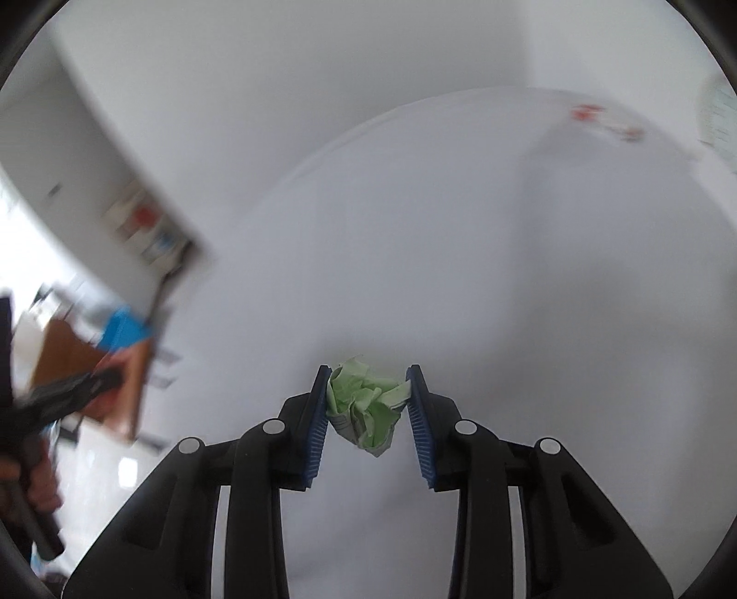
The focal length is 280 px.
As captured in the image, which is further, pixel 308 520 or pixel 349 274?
pixel 349 274

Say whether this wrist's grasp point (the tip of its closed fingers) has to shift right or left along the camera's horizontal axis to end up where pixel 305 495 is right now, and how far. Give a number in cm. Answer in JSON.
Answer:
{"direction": "left", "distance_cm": 5.2}

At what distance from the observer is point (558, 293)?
0.221 m

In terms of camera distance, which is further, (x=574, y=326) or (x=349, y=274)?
(x=349, y=274)

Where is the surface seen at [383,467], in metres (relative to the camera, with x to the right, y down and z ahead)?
(0.013, 0.126, 0.193)

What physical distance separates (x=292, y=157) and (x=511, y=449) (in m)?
1.155

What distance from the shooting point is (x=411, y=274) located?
0.285 metres

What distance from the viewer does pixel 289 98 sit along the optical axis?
2.559 ft

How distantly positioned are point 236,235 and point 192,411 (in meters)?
0.300

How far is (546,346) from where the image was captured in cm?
20.0

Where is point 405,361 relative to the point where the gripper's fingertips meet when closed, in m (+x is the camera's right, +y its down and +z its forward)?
(0.032, 0.013, 0.108)

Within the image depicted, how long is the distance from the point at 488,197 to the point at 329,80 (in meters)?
0.812

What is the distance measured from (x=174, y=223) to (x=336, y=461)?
2.589m

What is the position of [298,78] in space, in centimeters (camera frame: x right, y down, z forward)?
(-23.2, -76.8, 71.9)

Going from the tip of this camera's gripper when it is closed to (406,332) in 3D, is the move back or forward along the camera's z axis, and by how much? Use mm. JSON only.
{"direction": "forward", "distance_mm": 122}

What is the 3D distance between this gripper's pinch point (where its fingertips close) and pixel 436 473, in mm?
68

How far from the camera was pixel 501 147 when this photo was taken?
1.195ft

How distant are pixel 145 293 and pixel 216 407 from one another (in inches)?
88.38

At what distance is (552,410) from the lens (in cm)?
17.2

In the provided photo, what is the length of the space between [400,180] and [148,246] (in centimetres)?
227.1

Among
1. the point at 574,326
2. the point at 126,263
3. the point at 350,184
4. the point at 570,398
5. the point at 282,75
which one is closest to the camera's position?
the point at 570,398

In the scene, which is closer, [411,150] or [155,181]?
[411,150]

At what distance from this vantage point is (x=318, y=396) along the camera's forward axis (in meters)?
0.101

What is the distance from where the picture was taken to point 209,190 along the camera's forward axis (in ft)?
3.394

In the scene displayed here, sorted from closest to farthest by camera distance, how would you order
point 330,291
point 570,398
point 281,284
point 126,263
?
1. point 570,398
2. point 330,291
3. point 281,284
4. point 126,263

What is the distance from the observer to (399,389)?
0.117 meters

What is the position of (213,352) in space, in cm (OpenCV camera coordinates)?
(-19.1, 6.0, 31.5)
